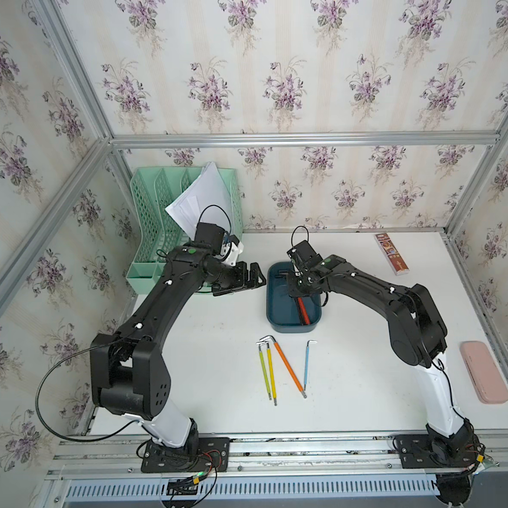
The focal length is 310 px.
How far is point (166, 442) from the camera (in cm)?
60.1
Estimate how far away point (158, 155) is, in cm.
102.1
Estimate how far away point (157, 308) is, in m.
0.501
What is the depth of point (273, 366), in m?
0.889
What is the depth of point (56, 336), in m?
0.772
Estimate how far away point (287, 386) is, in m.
0.855
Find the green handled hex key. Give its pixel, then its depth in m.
(258, 345), 0.928 m
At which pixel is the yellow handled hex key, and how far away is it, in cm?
(270, 365), 88.8 cm
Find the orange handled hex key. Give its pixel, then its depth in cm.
(278, 347), 92.2 cm
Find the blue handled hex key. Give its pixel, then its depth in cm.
(307, 348), 92.5 cm
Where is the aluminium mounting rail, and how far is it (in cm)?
(281, 456), 75.8 cm
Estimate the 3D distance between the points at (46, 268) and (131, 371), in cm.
45.2
